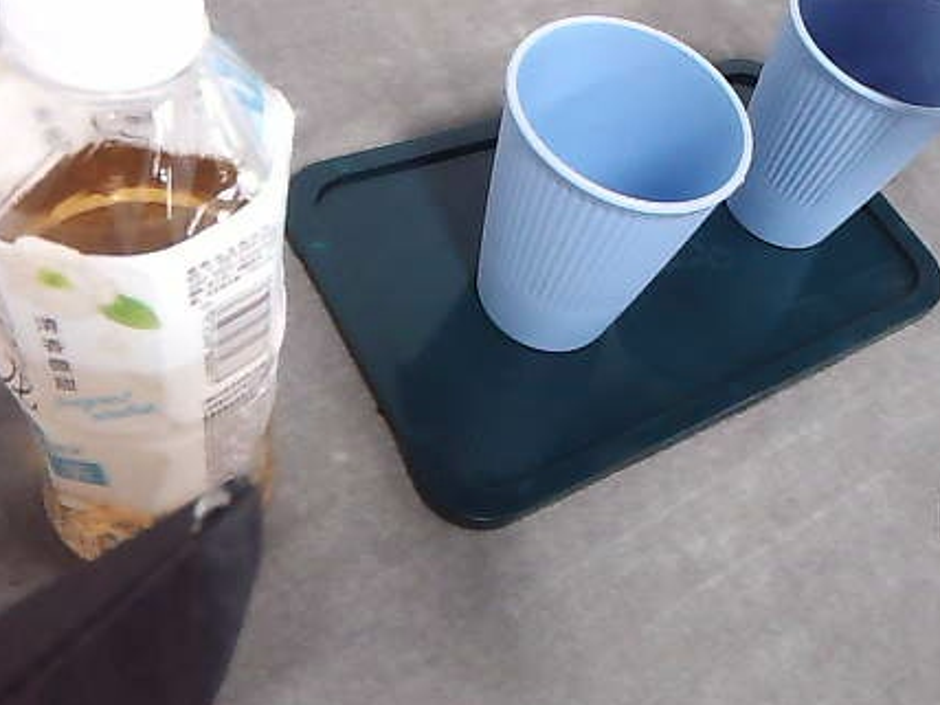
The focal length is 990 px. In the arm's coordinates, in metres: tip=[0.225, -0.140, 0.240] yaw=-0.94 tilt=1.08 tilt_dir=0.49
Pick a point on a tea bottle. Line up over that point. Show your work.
Tea bottle: pixel (117, 216)
Going straight down, the gripper lands: below the image
Error right in the image ≈ -0.079 m
Error up in the image ≈ 0.063 m
Image right, in the arm's axes = (cos(yaw), sin(yaw)) = (cos(-0.94), sin(-0.94)) = (0.590, -0.808)
Image up, in the arm's axes = (-sin(yaw), cos(yaw)) = (0.808, 0.590)
Move = error right · image right + error up · image up = -0.079 · (0.590, -0.808) + 0.063 · (0.808, 0.590) = (0.004, 0.101) m
Target = tip + move = (0.225, -0.140) + (0.004, 0.101) = (0.229, -0.039) m
Length of the move = √(0.004² + 0.101²) = 0.101 m
Lined up before moving (within 0.02 m)? 0.101 ≥ 0.02, so no
